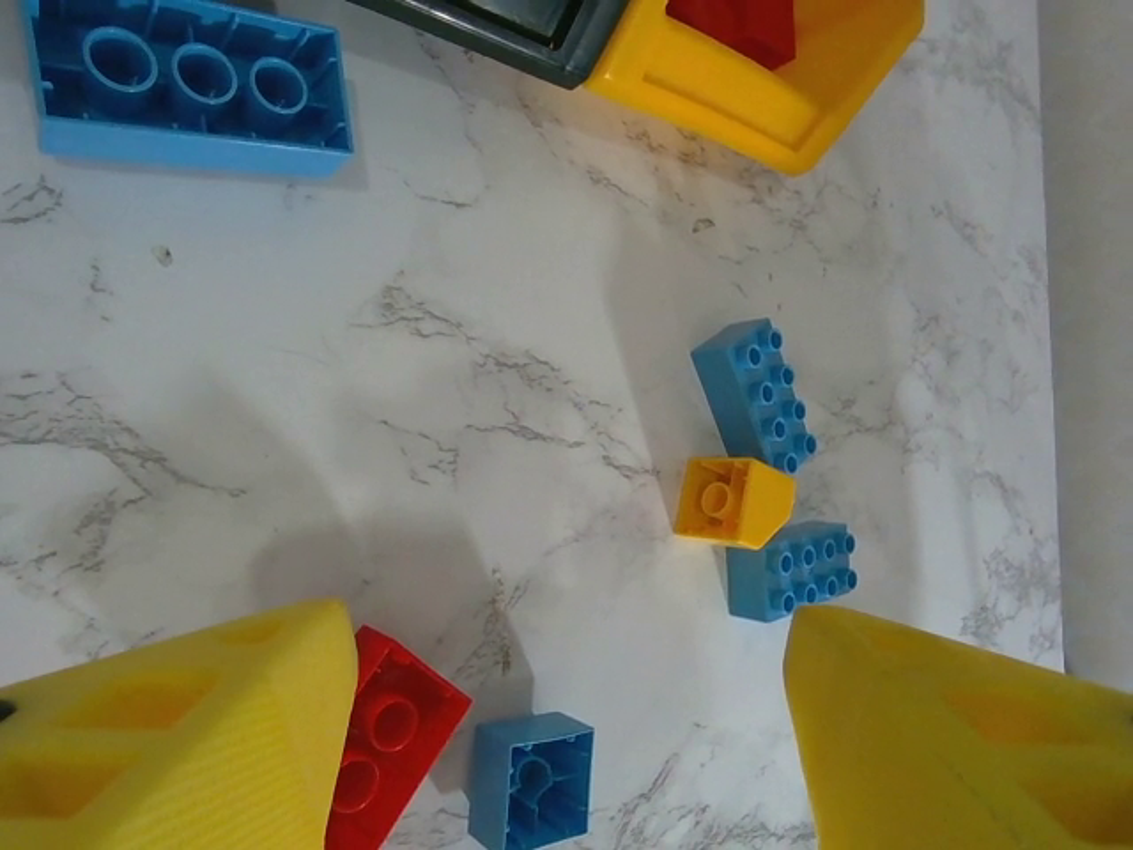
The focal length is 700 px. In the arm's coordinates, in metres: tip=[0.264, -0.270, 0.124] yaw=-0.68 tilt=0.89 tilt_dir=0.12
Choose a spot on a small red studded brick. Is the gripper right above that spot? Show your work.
Small red studded brick: at (393, 744)
Going straight down, the gripper lands at: (295, 556)
Offset right in the picture ≈ 0.019 m
Offset up in the picture ≈ -0.047 m
Picture right, in the arm's axes = (cos(yaw), sin(yaw)) = (cos(-0.68), sin(-0.68)) = (0.778, -0.629)
Picture up, in the arm's axes = (-sin(yaw), cos(yaw)) = (0.629, 0.778)
Move = offset right · picture right + offset up · picture up = 0.019 · (0.778, -0.629) + (-0.047) · (0.629, 0.778) = (-0.015, -0.049) m
Target = tip + move = (0.264, -0.270) + (-0.015, -0.049) = (0.249, -0.319) m
Distance to move = √((-0.015)² + (-0.049)²) = 0.051 m
Lined up (within 0.02 m)? 0.051 ≥ 0.02, so no
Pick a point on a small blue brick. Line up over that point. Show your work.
Small blue brick: at (531, 780)
Going straight down, the gripper lands at: (295, 556)
Offset right in the picture ≈ 0.068 m
Offset up in the picture ≈ -0.071 m
Picture right, in the arm's axes = (cos(yaw), sin(yaw)) = (cos(-0.68), sin(-0.68)) = (0.778, -0.629)
Picture up, in the arm's axes = (-sin(yaw), cos(yaw)) = (0.629, 0.778)
Move = offset right · picture right + offset up · picture up = 0.068 · (0.778, -0.629) + (-0.071) · (0.629, 0.778) = (0.008, -0.098) m
Target = tip + move = (0.264, -0.270) + (0.008, -0.098) = (0.272, -0.368) m
Distance to move = √(0.008² + (-0.098)²) = 0.098 m
Already lined up (within 0.02 m)? 0.098 ≥ 0.02, so no
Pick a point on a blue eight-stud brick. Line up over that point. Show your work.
Blue eight-stud brick: at (753, 394)
Going straight down, the gripper lands at: (295, 556)
Offset right in the picture ≈ 0.165 m
Offset up in the picture ≈ 0.054 m
Picture right, in the arm's axes = (cos(yaw), sin(yaw)) = (cos(-0.68), sin(-0.68)) = (0.778, -0.629)
Picture up, in the arm's axes = (-sin(yaw), cos(yaw)) = (0.629, 0.778)
Move = offset right · picture right + offset up · picture up = 0.165 · (0.778, -0.629) + 0.054 · (0.629, 0.778) = (0.162, -0.062) m
Target = tip + move = (0.264, -0.270) + (0.162, -0.062) = (0.426, -0.332) m
Distance to move = √(0.162² + (-0.062)²) = 0.173 m
Already lined up (within 0.02 m)? 0.173 ≥ 0.02, so no
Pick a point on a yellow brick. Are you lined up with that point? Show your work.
Yellow brick: at (728, 500)
Going straight down, the gripper lands at: (295, 556)
Offset right in the picture ≈ 0.151 m
Offset up in the picture ≈ 0.013 m
Picture right, in the arm's axes = (cos(yaw), sin(yaw)) = (cos(-0.68), sin(-0.68)) = (0.778, -0.629)
Picture up, in the arm's axes = (-sin(yaw), cos(yaw)) = (0.629, 0.778)
Move = offset right · picture right + offset up · picture up = 0.151 · (0.778, -0.629) + 0.013 · (0.629, 0.778) = (0.126, -0.085) m
Target = tip + move = (0.264, -0.270) + (0.126, -0.085) = (0.390, -0.355) m
Distance to move = √(0.126² + (-0.085)²) = 0.152 m
Lined up (within 0.02 m)? 0.152 ≥ 0.02, so no
